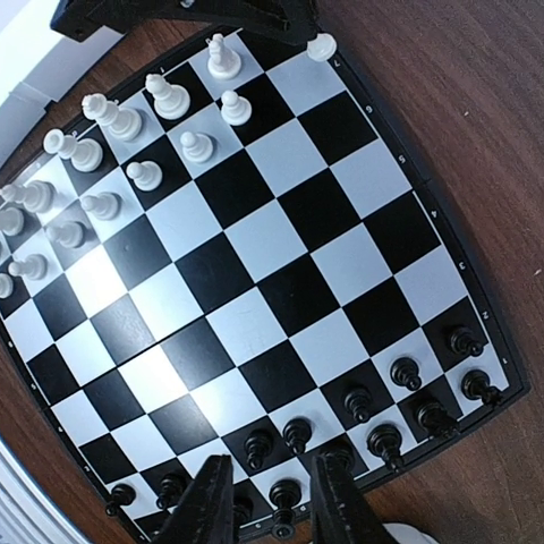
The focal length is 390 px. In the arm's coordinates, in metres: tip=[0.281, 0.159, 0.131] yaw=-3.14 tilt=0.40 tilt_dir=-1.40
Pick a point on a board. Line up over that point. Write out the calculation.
Board: pixel (261, 286)
Spot straight below the gripper: (285, 369)
Offset right in the image ≈ -0.011 m
Offset up in the image ≈ 0.044 m
Image right, in the arm's axes = (cos(yaw), sin(yaw)) = (cos(-3.14), sin(-3.14)) = (-1.000, -0.002)
Image up, in the arm's axes = (-sin(yaw), cos(yaw)) = (0.002, -1.000)
Move = offset right × image right + offset up × image up = -0.011 × (-1.000, -0.002) + 0.044 × (0.002, -1.000) = (0.011, -0.044) m
New position = tip + move = (0.281, 0.159) + (0.011, -0.044) = (0.292, 0.115) m
Distance to move = √(0.011² + (-0.044)²) = 0.045 m
Lined up before the move (within 0.02 m)? 0.045 ≥ 0.02, so no
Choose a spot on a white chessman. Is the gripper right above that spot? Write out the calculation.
White chessman: pixel (119, 119)
Spot straight below the gripper: (285, 369)
Offset right in the image ≈ -0.082 m
Offset up in the image ≈ 0.132 m
Image right, in the arm's axes = (cos(yaw), sin(yaw)) = (cos(-3.14), sin(-3.14)) = (-1.000, -0.002)
Image up, in the arm's axes = (-sin(yaw), cos(yaw)) = (0.002, -1.000)
Move = offset right × image right + offset up × image up = -0.082 × (-1.000, -0.002) + 0.132 × (0.002, -1.000) = (0.082, -0.132) m
New position = tip + move = (0.281, 0.159) + (0.082, -0.132) = (0.363, 0.027) m
Distance to move = √(0.082² + (-0.132)²) = 0.155 m
Lined up (within 0.02 m)? 0.155 ≥ 0.02, so no
